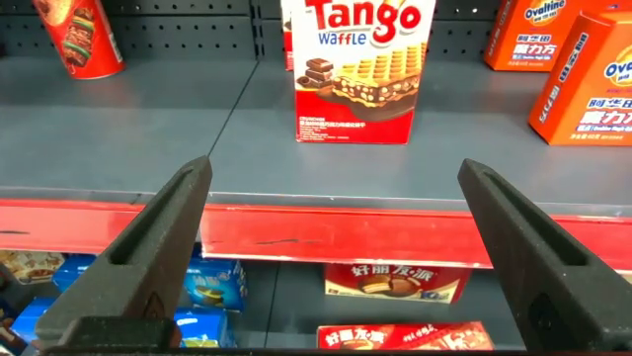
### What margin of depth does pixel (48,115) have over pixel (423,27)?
About 0.112 m

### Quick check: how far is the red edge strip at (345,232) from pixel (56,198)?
About 0.219 m

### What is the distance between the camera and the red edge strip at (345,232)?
About 0.235 m

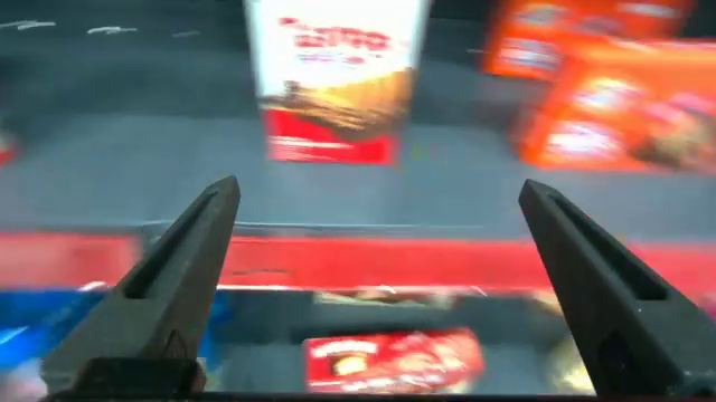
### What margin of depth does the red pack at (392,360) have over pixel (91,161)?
About 0.235 m

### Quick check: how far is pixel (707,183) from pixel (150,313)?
About 0.430 m

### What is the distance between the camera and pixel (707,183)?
About 0.319 m

